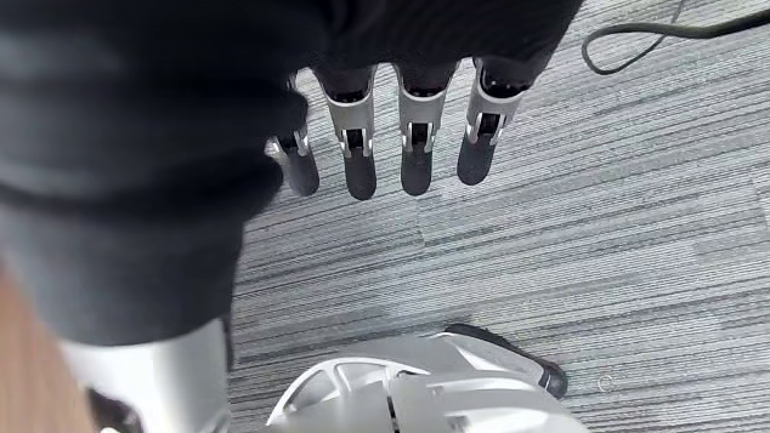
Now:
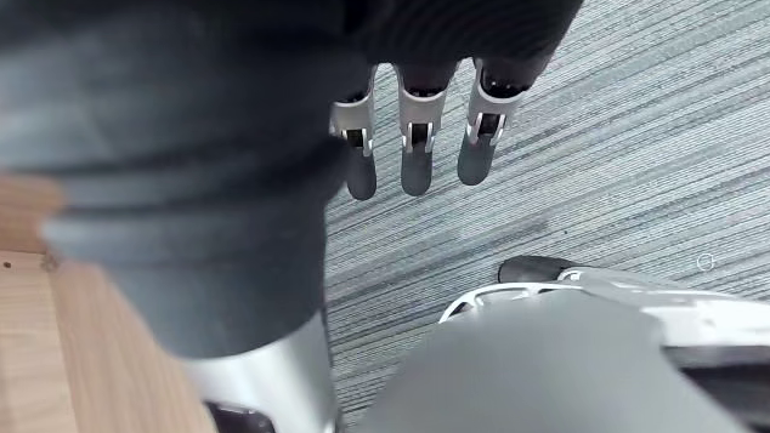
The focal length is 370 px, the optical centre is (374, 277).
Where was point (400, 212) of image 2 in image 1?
[338, 279]
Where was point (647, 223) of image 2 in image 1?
[559, 336]
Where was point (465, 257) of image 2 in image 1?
[392, 335]
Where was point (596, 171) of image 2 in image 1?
[522, 277]
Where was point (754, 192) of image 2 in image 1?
[660, 325]
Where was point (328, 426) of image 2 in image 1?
on the gripper
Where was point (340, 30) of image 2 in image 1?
on the gripper
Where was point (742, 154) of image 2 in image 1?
[655, 287]
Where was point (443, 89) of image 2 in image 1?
on the gripper
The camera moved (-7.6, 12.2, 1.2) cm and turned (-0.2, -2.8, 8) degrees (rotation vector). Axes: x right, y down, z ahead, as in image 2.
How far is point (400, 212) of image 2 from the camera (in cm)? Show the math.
In image 1: (338, 279)
Lens distortion: small
With the camera's turn undone = (338, 279) rotated by (0.2, 2.8, -8) degrees = (357, 281)
Shift in y = 281 - 212 = 69 px
Pixels from centre = 281 - 277 = 4 px
Depth = (focal length · move down - pixels from centre · move ahead) / shift = (370 · 12.2 - 4 · 1.2) / 69 = (4514 - 4.8) / 69 = 4509.2 / 69 = 65.4 cm
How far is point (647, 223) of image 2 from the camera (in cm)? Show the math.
In image 1: (559, 336)
Lens distortion: small
With the camera's turn undone = (559, 336) rotated by (0.2, 2.8, -8) degrees = (589, 308)
Shift in y = 308 - 223 = 85 px
Pixels from centre = 308 - 277 = 31 px
Depth = (focal length · move down - pixels from centre · move ahead) / shift = (370 · 12.2 - 31 · 1.2) / 85 = (4514 - 37.2) / 85 = 4476.8 / 85 = 52.7 cm
